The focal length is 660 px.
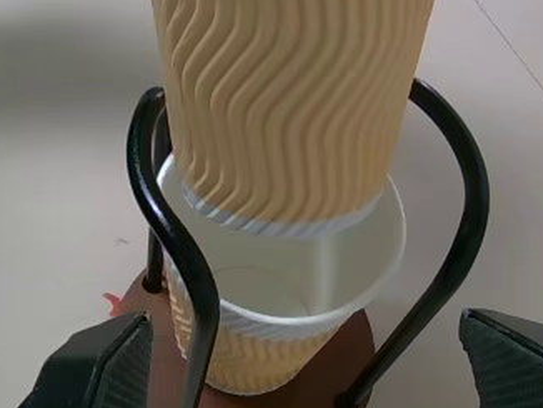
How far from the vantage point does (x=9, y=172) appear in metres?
0.287

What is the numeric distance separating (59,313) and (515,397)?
8.06 inches

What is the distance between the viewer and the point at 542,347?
82 mm

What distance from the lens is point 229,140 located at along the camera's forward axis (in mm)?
131

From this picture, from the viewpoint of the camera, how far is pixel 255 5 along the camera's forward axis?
0.108m

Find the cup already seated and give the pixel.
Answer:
(288, 308)

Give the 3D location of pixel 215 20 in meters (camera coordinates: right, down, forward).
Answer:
(-0.009, -0.031, 0.113)

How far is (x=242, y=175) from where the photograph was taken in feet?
0.447

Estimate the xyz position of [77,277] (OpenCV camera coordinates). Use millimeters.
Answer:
(-79, 30, 264)

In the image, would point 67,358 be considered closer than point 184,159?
Yes

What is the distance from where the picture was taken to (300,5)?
0.108 m

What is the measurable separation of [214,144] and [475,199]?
8.0 cm

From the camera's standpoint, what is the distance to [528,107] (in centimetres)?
38.1

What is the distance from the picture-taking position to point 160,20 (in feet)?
0.402

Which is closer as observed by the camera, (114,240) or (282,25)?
(282,25)

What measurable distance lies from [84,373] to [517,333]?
0.057 meters

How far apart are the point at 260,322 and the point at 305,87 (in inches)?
2.92
